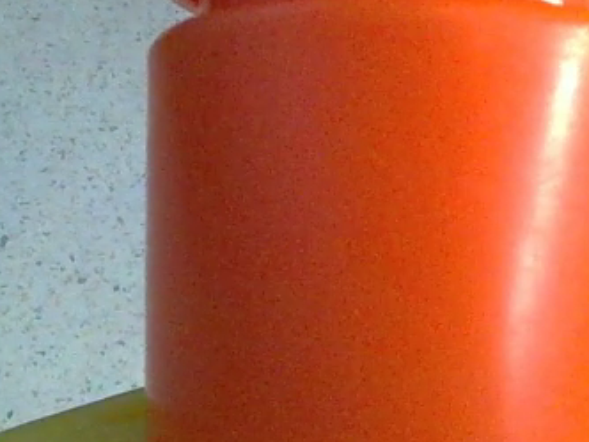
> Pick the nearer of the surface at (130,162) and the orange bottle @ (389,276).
The orange bottle @ (389,276).
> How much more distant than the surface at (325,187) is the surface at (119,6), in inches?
Around 18.4 inches.
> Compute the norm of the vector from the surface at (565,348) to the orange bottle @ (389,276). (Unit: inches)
Around 0.6 inches.
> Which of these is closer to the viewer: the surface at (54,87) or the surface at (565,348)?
The surface at (565,348).
